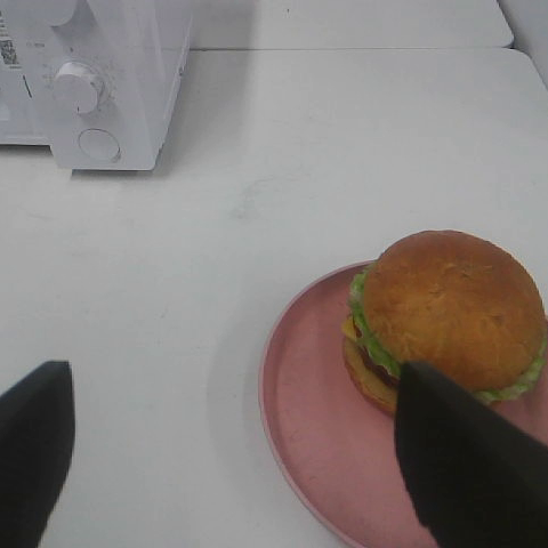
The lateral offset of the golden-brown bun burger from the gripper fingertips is 11.7 cm to the right.
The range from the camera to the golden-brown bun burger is 30.7 cm.
